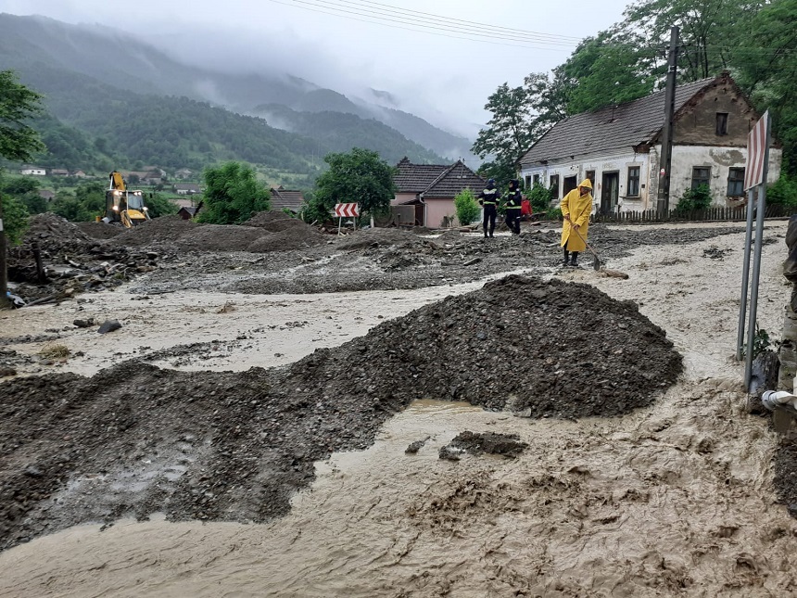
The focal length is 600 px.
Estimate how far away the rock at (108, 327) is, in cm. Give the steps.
Endpoints: (97, 330), (121, 325)
True size ≈ 37.4 cm
Size in the image = √((121 - 97)² + (330 - 325)²) = 25 px
Depth = focal length × true size / size in the image = 600 × 37.4 / 25 = 897.6 cm
